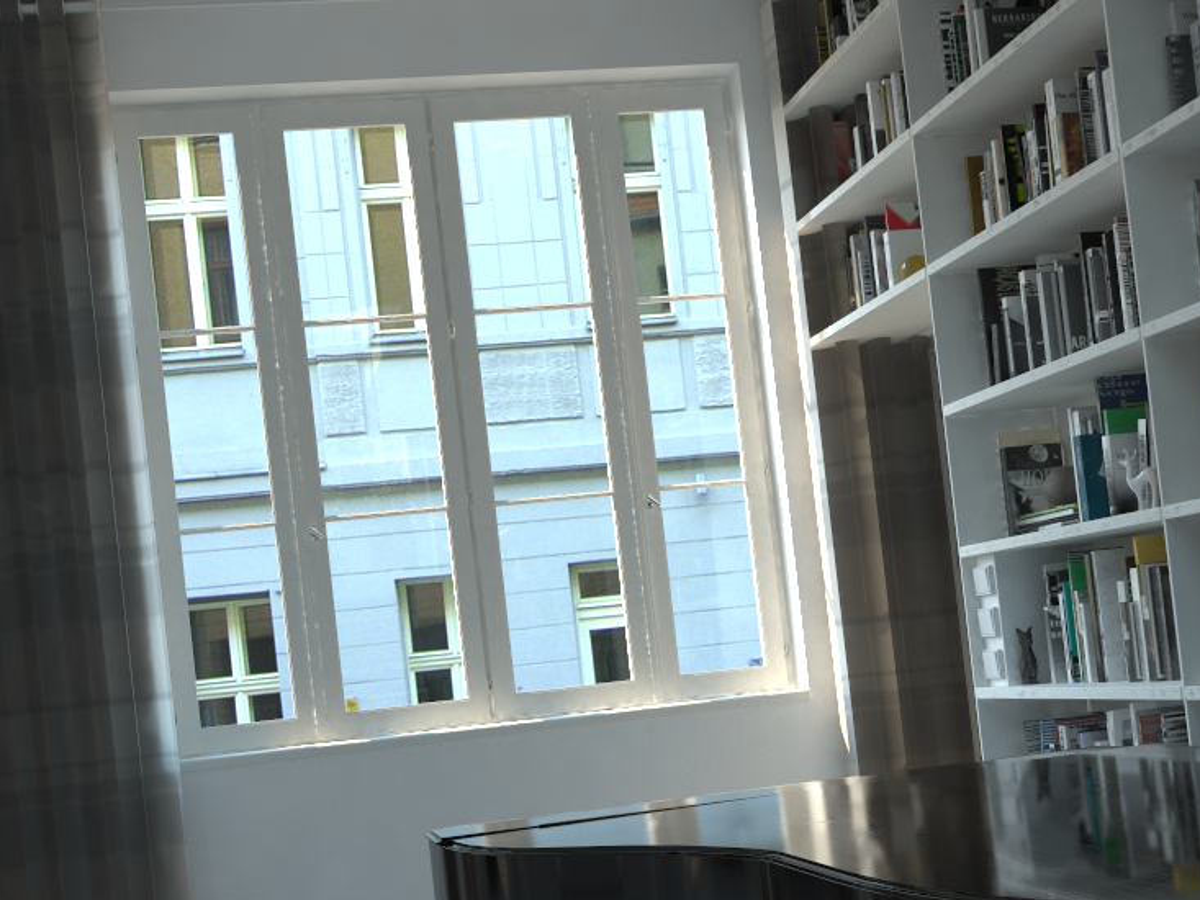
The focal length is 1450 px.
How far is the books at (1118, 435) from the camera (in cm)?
335.1
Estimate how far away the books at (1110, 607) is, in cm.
338.1
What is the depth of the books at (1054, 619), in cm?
372.3
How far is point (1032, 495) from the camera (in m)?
3.746
